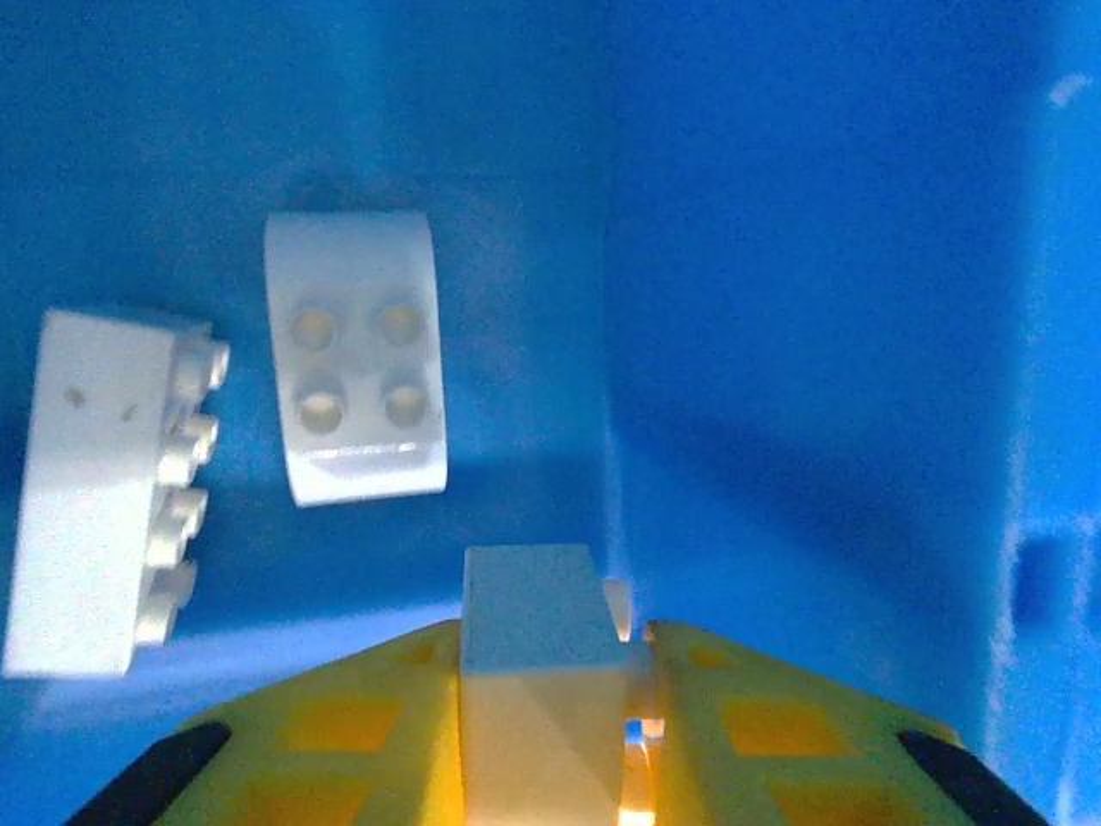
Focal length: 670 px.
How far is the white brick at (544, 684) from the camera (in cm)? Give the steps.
True size ≈ 1.9 cm
Edges: (461, 684), (628, 684)
Size in the image = 628 − 461 = 167 px
Distance = focal length × true size ÷ size in the image = 670 × 1.9 ÷ 167 = 7.6 cm
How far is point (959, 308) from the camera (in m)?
0.07
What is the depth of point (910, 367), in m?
0.07
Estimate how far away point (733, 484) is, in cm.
11.5
